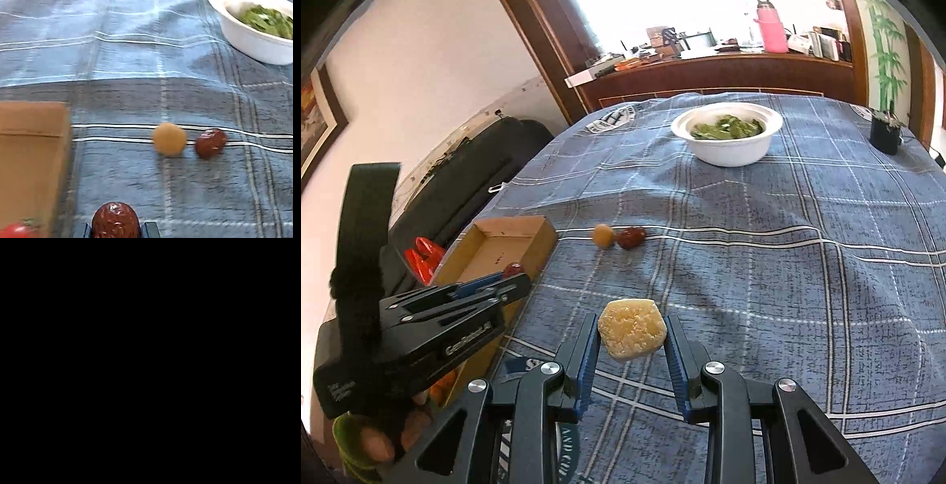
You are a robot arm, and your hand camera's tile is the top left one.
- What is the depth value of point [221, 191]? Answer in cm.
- 20.3 centimetres
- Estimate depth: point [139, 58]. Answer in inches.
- 12.0 inches
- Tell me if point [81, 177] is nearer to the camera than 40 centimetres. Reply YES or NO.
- YES
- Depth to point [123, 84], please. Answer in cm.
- 26.9 centimetres
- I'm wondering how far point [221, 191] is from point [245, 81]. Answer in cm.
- 13.4 centimetres
